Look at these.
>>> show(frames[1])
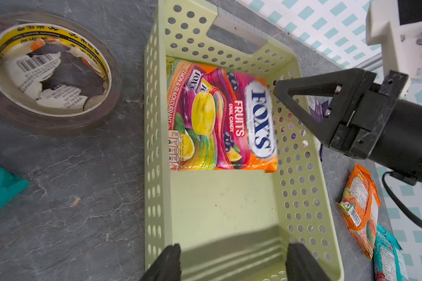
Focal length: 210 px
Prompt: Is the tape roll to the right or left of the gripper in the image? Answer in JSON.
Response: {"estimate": "left"}

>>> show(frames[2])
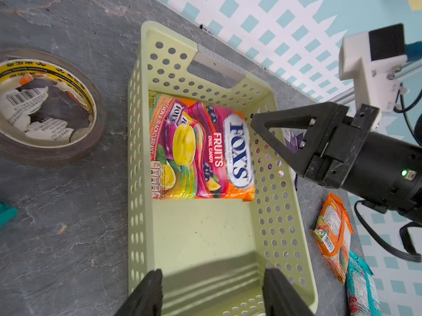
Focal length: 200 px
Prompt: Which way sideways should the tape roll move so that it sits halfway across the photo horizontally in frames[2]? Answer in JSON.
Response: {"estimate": "right"}

